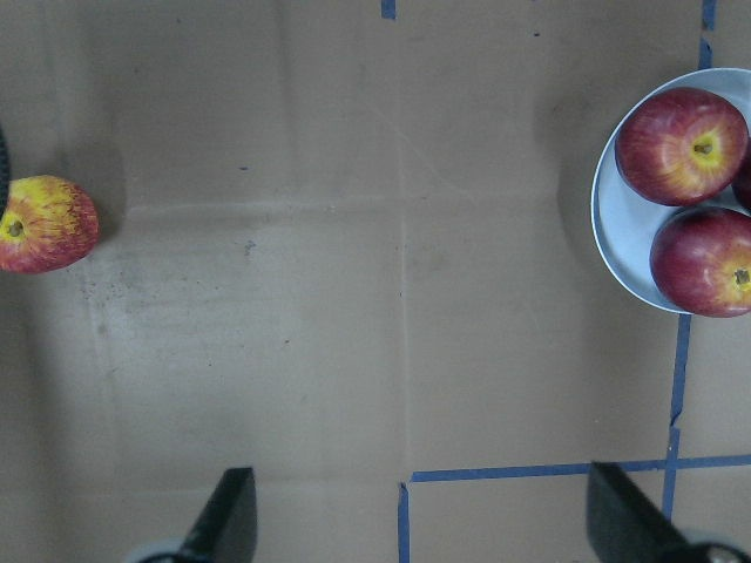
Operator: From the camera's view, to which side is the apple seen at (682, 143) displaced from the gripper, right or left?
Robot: right
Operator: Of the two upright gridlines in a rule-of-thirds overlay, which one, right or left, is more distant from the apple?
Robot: left
